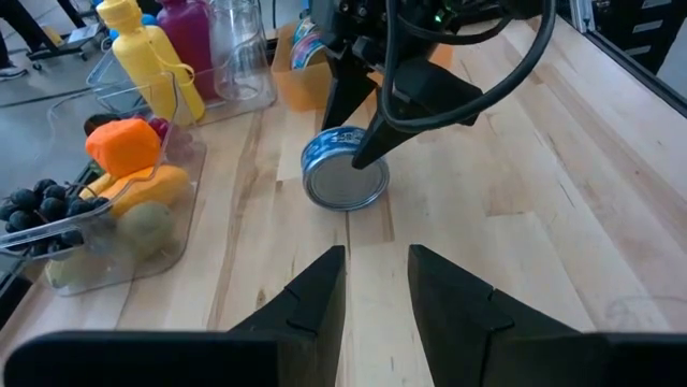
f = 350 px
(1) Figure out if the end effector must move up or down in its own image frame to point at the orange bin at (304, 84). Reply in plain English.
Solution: Move up in the image.
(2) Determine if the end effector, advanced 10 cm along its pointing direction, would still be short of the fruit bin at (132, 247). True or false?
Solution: True.
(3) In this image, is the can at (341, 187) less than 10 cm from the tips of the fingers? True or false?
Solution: False.
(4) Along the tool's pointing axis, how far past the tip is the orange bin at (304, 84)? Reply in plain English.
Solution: 40.6 cm along the approach axis.
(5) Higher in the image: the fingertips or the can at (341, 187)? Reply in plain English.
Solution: In the image, the can at (341, 187) appears higher than the fingertips.
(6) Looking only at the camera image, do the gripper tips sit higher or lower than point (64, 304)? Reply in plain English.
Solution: The gripper tips are higher in the camera image.
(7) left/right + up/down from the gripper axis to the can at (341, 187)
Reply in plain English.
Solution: The gripper should go 1.5 cm to the left and 5.2 cm down.
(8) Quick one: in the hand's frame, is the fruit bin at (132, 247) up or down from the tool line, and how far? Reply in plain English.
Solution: Go 10.6 cm down.
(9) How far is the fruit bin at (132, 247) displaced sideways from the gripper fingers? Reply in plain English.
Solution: Maybe 22.0 cm to the left.
